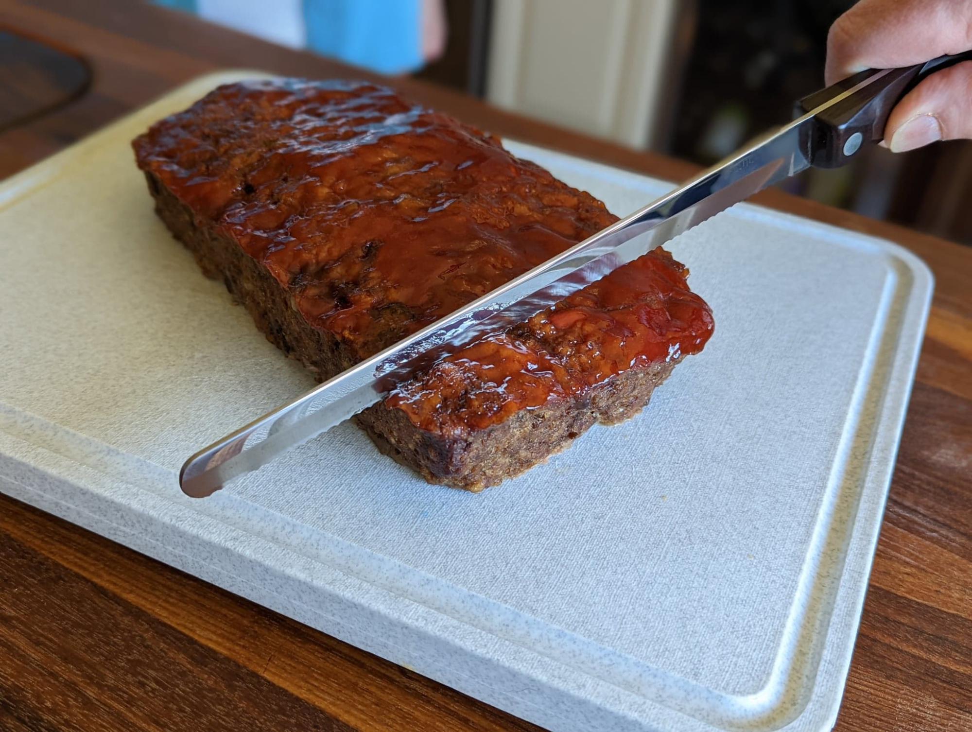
[request] Between the spot at (93, 225) and the spot at (192, 403), which is at greater depth?
[reply] the spot at (93, 225)
[request] Report the point-to-point distance between the glazed meatloaf loaf @ (409, 257) and the spot at (192, 403).
[reply] 8.3 centimeters
[request] How far is the glazed meatloaf loaf @ (409, 257) from where the picture was taken?
[reply] 39.2 centimeters
